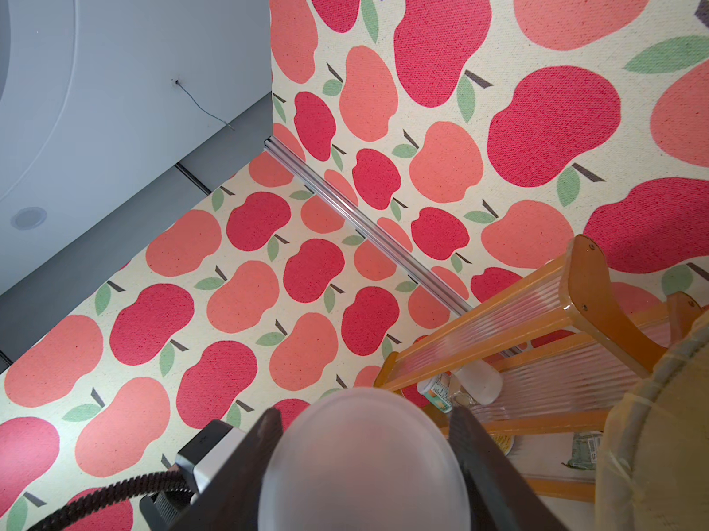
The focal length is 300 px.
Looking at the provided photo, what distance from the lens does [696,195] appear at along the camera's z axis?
1.155 ft

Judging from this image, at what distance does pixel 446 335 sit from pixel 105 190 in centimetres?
237.6

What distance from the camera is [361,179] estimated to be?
0.794 metres

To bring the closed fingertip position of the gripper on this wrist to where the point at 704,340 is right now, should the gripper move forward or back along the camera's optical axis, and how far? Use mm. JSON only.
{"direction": "forward", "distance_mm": 88}

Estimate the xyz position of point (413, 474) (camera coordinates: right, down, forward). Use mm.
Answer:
(14, 48, 74)

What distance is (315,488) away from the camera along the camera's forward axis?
0.237ft

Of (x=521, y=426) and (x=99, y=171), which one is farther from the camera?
(x=99, y=171)

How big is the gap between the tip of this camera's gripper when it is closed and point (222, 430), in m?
0.122

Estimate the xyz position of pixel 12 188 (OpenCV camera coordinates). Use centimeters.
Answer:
(-173.3, -36.7, 154.2)

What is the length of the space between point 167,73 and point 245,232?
1.530 m

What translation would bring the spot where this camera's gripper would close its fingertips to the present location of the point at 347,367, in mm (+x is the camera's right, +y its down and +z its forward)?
(-20, 203, 696)

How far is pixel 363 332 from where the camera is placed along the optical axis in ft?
2.714

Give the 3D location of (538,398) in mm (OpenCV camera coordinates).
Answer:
(282, 189, 454)

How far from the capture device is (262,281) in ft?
2.669

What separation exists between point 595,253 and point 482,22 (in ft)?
1.021

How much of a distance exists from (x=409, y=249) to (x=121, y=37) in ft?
5.637

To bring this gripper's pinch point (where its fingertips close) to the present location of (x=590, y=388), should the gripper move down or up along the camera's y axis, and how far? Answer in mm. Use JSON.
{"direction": "down", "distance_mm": 103}

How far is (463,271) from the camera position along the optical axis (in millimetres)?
765

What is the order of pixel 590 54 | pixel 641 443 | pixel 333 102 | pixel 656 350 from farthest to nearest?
pixel 333 102, pixel 590 54, pixel 656 350, pixel 641 443

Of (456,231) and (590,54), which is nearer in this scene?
(590,54)

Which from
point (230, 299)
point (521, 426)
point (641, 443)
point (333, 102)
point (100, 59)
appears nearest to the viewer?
point (641, 443)

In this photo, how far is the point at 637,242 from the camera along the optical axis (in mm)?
434

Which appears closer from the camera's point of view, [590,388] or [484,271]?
[590,388]

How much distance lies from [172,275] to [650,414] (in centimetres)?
87.9

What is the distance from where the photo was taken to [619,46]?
1.023 feet

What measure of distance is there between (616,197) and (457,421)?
0.494m

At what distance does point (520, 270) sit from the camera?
0.631m
